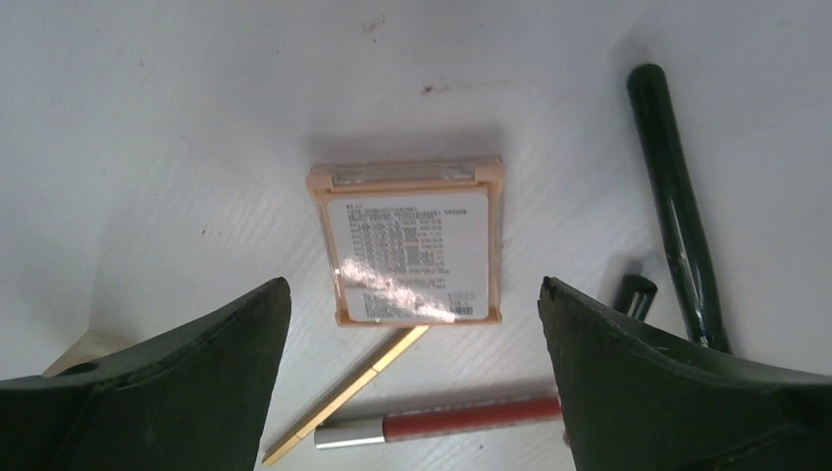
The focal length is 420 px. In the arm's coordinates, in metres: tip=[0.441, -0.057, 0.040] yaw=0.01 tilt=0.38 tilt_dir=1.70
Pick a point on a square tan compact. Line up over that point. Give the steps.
Square tan compact: at (407, 240)
Going straight down, the gripper lands at: (416, 264)
Offset right in the picture ≈ -0.003 m
Offset up in the picture ≈ 0.010 m
Picture right, in the arm's axes = (cos(yaw), sin(yaw)) = (cos(0.01), sin(0.01)) = (1.000, 0.010)
Picture up, in the arm's axes = (-sin(yaw), cos(yaw)) = (-0.010, 1.000)
Move = offset right * picture right + offset up * picture up = -0.003 * (1.000, 0.010) + 0.010 * (-0.010, 1.000) = (-0.003, 0.010) m
Target = tip + move = (0.441, -0.057) + (-0.003, 0.010) = (0.438, -0.047) m
Distance to move = sqrt((-0.003)^2 + 0.010^2) = 0.010 m
Lined up before moving (within 0.02 m)? 0.010 < 0.02, so yes
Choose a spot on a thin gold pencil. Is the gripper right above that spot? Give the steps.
Thin gold pencil: at (343, 397)
Going straight down, the gripper lands at: (416, 264)
Offset right in the picture ≈ -0.038 m
Offset up in the picture ≈ -0.090 m
Picture right, in the arm's axes = (cos(yaw), sin(yaw)) = (cos(0.01), sin(0.01)) = (1.000, 0.010)
Picture up, in the arm's axes = (-sin(yaw), cos(yaw)) = (-0.010, 1.000)
Move = offset right * picture right + offset up * picture up = -0.038 * (1.000, 0.010) + (-0.090) * (-0.010, 1.000) = (-0.037, -0.090) m
Target = tip + move = (0.441, -0.057) + (-0.037, -0.090) = (0.404, -0.147) m
Distance to move = sqrt((-0.037)^2 + (-0.090)^2) = 0.097 m
Lined up (within 0.02 m)? 0.097 >= 0.02, so no
